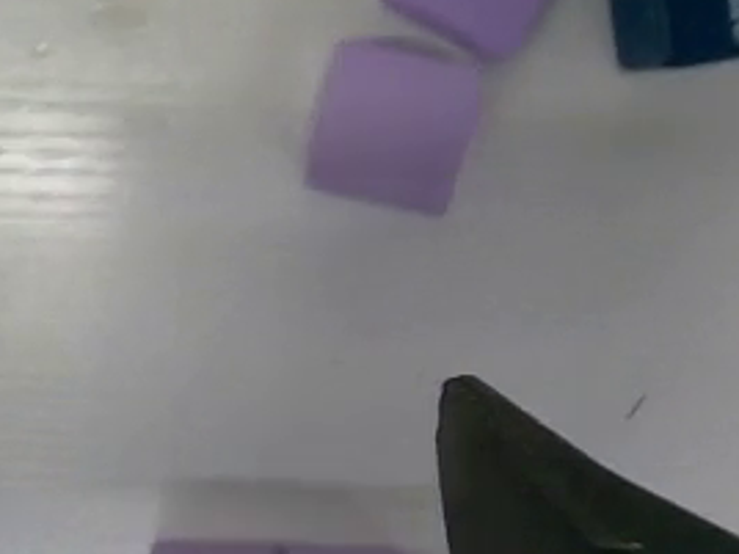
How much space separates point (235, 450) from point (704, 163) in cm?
12.4

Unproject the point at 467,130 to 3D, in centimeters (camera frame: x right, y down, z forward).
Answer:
(1.8, -2.9, 21.4)

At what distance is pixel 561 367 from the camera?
25.5cm

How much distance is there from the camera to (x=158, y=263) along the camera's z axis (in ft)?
0.792

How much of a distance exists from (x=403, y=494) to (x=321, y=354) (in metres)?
0.039

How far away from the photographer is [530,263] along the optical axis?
0.250m

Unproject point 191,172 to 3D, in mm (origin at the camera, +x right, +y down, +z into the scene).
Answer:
(-40, -23, 239)

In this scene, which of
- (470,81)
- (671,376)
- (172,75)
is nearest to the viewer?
(470,81)

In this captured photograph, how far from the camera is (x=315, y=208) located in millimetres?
243

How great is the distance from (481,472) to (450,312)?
5.04 inches

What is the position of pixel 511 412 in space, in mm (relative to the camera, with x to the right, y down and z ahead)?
(16, 16, 129)

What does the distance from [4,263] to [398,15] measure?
4.09 inches

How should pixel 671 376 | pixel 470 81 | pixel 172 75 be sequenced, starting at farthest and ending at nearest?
pixel 671 376 → pixel 172 75 → pixel 470 81

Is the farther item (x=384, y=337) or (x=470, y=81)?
(x=384, y=337)

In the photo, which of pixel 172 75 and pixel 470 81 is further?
pixel 172 75

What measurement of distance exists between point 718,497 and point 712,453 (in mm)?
11

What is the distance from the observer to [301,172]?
241mm

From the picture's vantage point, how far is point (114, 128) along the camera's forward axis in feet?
0.773

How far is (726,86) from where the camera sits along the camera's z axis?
0.248 metres

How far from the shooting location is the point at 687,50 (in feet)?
0.709

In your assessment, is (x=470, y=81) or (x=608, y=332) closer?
(x=470, y=81)

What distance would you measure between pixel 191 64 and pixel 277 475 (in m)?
0.096

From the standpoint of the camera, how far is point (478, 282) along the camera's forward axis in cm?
25.0
